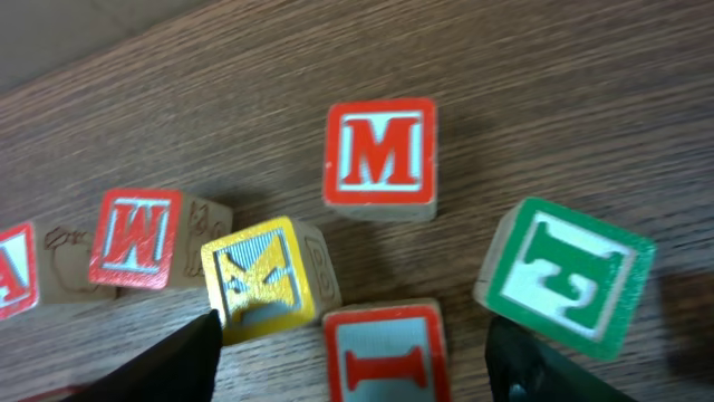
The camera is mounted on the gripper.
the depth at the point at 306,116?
5.7 inches.

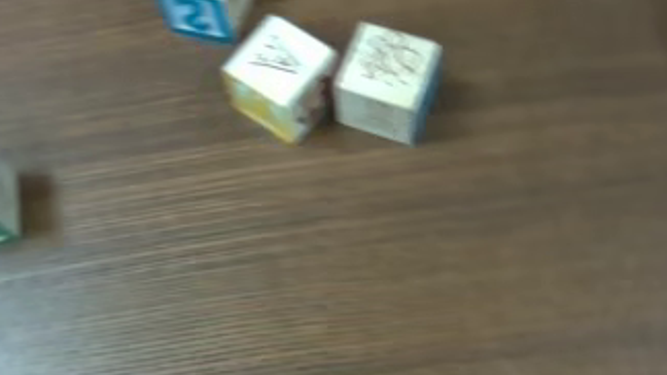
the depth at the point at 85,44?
11.9 inches.

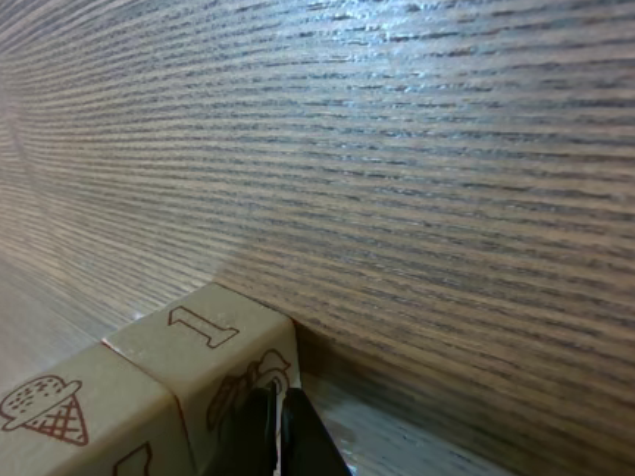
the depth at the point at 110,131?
4.9 inches.

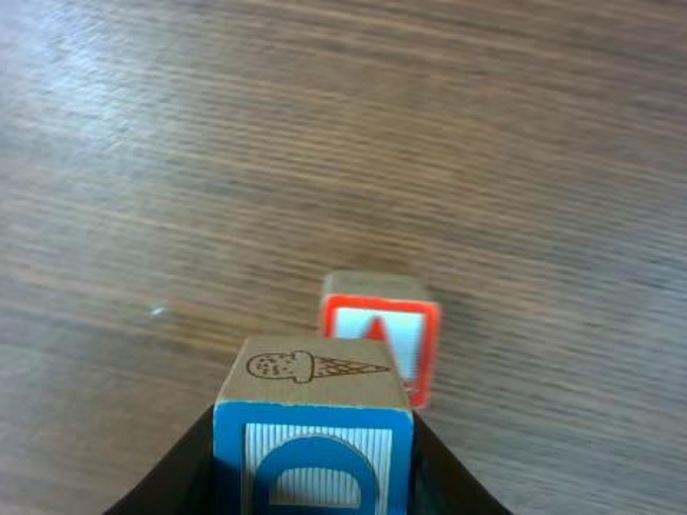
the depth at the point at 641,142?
5.6 inches.

